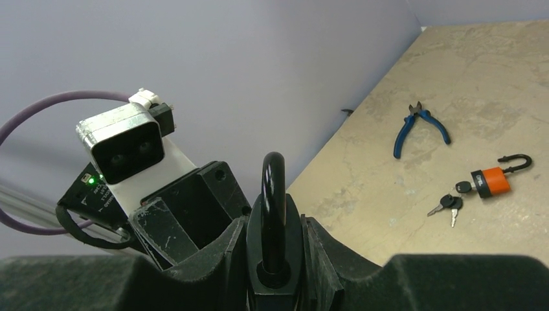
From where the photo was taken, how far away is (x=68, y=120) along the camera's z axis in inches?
23.94

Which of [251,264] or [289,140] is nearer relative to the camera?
[251,264]

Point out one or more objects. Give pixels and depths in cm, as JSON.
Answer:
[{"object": "orange padlock", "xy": [492, 180], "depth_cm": 44.7}, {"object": "black padlock", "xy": [273, 223], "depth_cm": 9.5}]

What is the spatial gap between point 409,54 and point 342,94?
22.1 cm

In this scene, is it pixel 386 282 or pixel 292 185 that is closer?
pixel 386 282

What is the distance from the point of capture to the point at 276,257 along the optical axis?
3.79 inches

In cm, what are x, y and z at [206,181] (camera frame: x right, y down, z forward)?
(-5.1, 1.5, 19.7)

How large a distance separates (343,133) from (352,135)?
0.038 meters

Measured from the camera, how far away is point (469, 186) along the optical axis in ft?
1.551

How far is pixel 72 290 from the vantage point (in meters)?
0.032

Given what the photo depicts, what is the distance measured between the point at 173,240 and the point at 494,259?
172mm

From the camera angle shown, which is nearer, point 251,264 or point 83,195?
point 251,264

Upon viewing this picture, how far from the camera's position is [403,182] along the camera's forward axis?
0.584m

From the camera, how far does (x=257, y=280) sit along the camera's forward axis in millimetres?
97

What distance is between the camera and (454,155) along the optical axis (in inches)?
21.26

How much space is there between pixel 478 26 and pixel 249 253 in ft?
2.790

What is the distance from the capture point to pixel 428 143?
0.594 meters

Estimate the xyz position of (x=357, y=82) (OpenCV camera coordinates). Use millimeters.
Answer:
(232, -230, 843)
